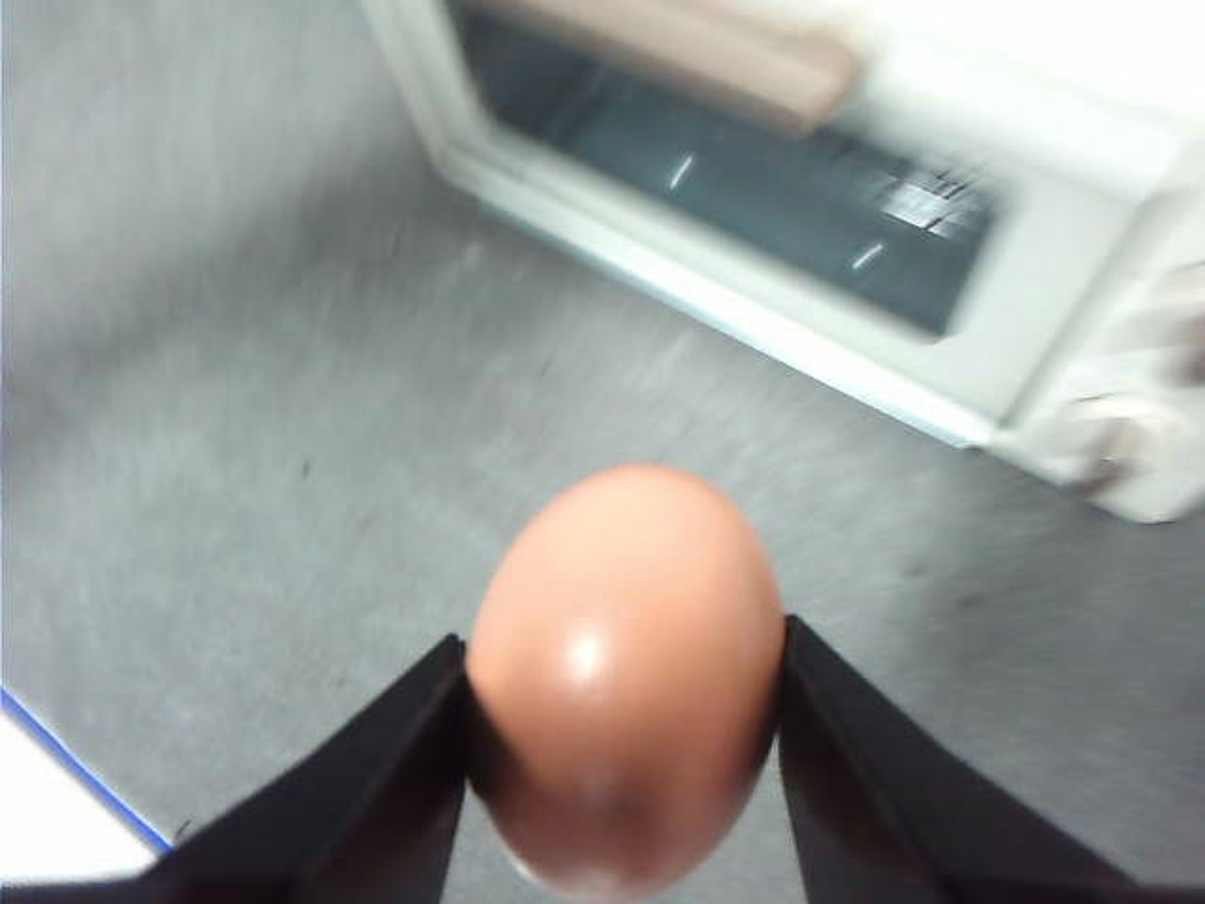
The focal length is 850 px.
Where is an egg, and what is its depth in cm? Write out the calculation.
Location: (626, 645)
Endpoints: (469, 682), (776, 682)
Size in the image = 776 - 469 = 307 px
Actual size: about 3.8 cm
Distance = focal length * actual size / size in the image = 850 * 3.8 / 307 = 10.5 cm
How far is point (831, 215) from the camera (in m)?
0.406
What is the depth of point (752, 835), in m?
0.323
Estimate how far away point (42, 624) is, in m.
0.390
